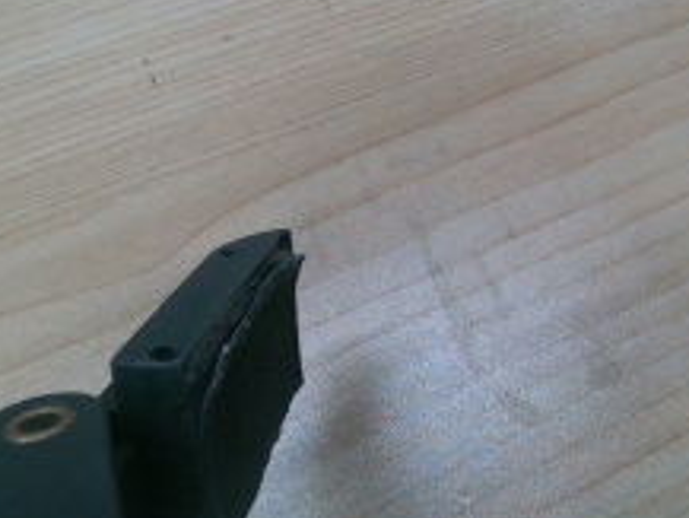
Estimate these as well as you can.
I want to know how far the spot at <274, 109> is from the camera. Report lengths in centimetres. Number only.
15.1
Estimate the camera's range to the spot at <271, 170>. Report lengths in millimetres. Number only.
146
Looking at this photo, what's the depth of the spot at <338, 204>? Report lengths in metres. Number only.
0.139
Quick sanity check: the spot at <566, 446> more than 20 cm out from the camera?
no
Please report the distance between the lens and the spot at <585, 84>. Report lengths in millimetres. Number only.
139
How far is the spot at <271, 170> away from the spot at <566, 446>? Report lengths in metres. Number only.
0.079
